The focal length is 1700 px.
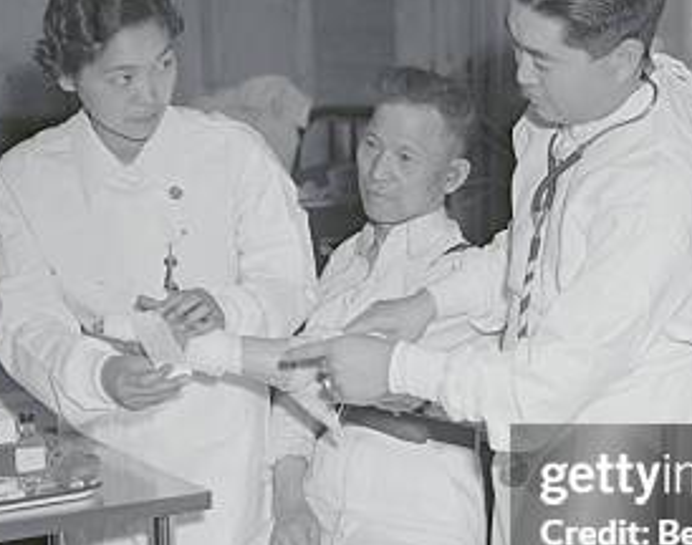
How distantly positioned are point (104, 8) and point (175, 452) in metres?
0.64

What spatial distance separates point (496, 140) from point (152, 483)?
3276mm

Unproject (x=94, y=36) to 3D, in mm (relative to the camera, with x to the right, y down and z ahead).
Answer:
(-339, -319, 2313)

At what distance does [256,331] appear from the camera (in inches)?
92.3

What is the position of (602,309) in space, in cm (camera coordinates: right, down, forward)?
(27, 4, 182)

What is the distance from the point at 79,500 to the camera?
2.10 metres

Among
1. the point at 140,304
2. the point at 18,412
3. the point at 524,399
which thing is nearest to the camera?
the point at 524,399

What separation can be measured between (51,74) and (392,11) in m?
3.53

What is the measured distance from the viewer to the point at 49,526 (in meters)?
2.05

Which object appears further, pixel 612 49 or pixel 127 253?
pixel 127 253

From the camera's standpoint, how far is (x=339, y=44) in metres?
5.96

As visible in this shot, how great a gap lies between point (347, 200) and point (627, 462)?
10.7ft

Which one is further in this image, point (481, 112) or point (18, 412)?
point (481, 112)

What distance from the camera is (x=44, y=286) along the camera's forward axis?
2.38 metres

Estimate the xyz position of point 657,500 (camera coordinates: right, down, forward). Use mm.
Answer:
(370, 271, 2013)

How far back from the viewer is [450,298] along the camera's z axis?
7.36ft

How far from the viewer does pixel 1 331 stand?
7.74ft

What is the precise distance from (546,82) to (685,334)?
1.07 feet

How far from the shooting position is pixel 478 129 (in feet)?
17.8

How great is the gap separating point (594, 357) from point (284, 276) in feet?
2.36

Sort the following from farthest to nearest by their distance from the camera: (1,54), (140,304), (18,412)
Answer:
(1,54) → (18,412) → (140,304)

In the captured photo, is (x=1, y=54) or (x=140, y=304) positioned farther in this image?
(x=1, y=54)

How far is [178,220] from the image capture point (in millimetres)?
2462
